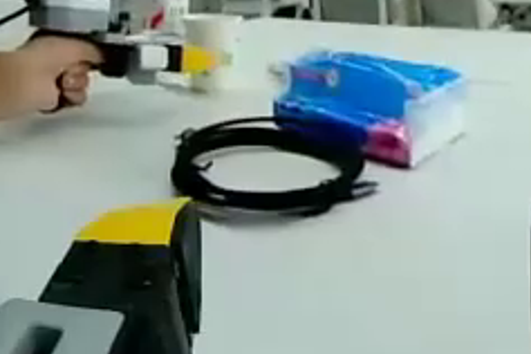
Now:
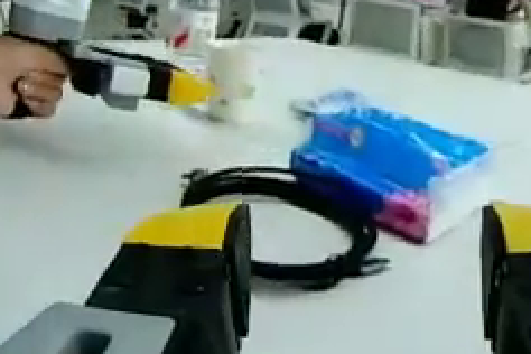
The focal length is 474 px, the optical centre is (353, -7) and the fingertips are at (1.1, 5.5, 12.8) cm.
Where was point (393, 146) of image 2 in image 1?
[368, 81]
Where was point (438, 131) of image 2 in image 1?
[410, 64]
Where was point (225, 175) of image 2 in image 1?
[213, 130]
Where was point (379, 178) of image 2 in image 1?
[359, 111]
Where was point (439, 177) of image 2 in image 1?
[413, 101]
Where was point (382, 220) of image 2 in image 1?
[367, 151]
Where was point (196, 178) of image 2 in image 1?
[187, 136]
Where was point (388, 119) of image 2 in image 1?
[362, 59]
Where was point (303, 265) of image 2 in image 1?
[298, 190]
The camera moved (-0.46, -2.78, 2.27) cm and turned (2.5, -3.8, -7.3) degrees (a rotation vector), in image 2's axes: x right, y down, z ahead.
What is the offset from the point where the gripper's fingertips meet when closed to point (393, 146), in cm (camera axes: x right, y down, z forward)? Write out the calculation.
In image 1: (368, 81)
Lens distortion: too large to triangulate
Depth by eye ≈ 34.8 cm
Right of the camera ≈ 3.0 cm
Down from the camera ≈ 11.7 cm
Offset = (right, down, depth) − fingertips = (3.0, 11.7, 34.8) − (1.1, 5.5, 12.8) = (1.9, 6.2, 22.0) cm
Between the fingers? no
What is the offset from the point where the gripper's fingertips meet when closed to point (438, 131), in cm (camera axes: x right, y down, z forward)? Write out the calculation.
In image 1: (410, 64)
Lens distortion: too large to triangulate
Depth by eye ≈ 37.6 cm
Right of the camera ≈ 7.0 cm
Down from the camera ≈ 11.4 cm
Offset = (right, down, depth) − fingertips = (7.0, 11.4, 37.6) − (1.1, 5.5, 12.8) = (5.9, 5.9, 24.8) cm
Between the fingers? no
